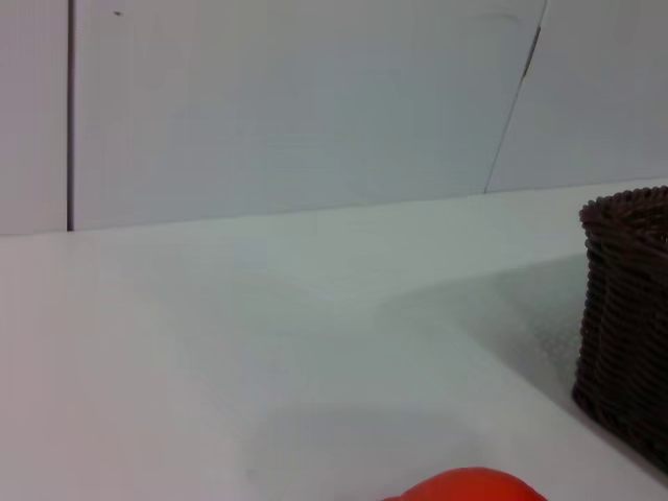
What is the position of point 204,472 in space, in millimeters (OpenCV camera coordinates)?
(-60, 106, 310)

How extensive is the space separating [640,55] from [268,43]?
0.42 m

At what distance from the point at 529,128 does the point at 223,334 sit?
41.4cm

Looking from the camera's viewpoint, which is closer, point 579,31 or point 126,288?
point 126,288

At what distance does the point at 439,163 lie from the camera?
24.70 inches

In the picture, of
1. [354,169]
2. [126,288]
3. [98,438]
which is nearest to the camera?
[98,438]

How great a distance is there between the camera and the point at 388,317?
1.490ft

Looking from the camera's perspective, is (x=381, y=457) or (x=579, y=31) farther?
(x=579, y=31)

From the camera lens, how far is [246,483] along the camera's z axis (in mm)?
309

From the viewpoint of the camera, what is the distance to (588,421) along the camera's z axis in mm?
392

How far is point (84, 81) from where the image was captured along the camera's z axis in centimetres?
43.0

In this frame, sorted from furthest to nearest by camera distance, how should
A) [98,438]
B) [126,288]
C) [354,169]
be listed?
1. [354,169]
2. [126,288]
3. [98,438]

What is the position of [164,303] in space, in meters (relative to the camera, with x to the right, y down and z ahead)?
(-0.109, 0.034, 0.427)

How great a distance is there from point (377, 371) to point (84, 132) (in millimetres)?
261

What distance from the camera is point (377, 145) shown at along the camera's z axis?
58.0 cm

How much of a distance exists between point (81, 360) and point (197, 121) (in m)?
0.21

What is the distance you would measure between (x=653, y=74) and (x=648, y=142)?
10.3 centimetres

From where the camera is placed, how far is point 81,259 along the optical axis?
1.497 ft

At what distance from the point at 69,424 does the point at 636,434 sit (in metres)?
0.31

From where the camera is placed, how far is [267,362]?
389 mm

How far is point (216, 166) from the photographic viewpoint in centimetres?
51.5

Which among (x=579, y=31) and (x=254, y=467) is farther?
(x=579, y=31)

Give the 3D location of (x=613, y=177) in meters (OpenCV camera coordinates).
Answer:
(0.346, -0.091, 0.777)
